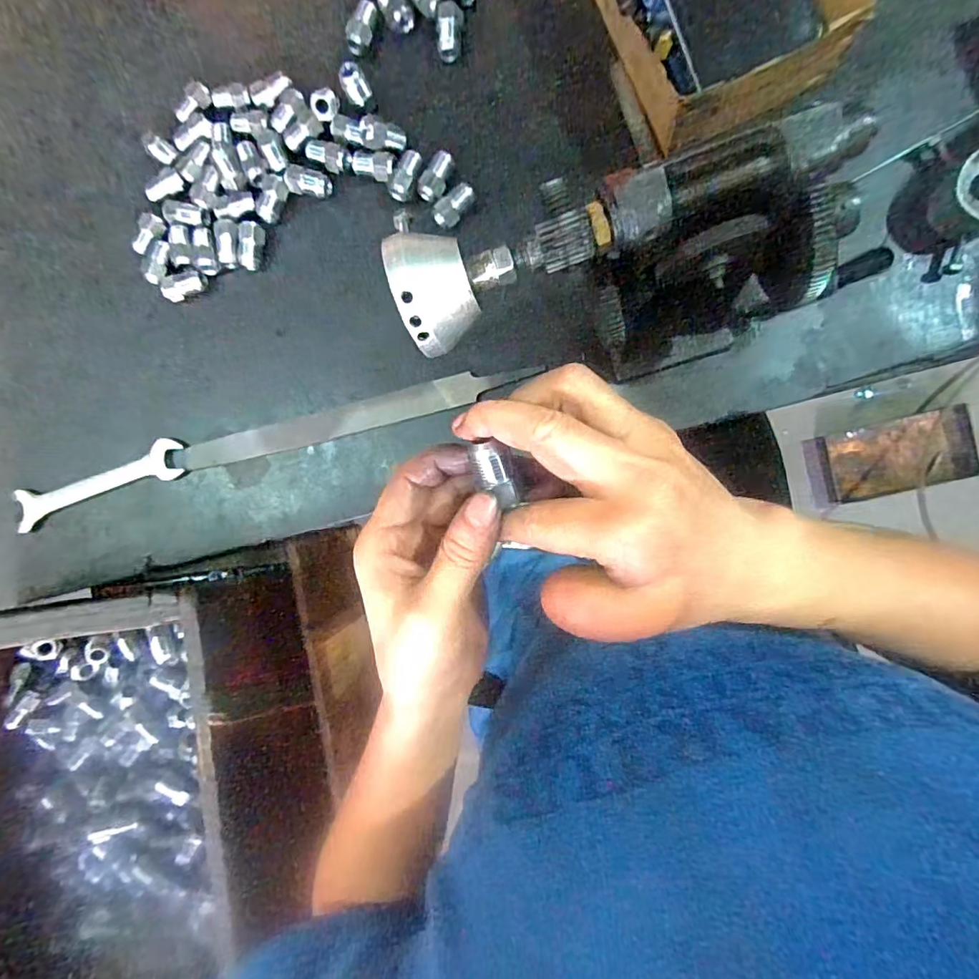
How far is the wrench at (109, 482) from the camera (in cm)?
44.2
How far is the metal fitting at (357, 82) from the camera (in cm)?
38.3
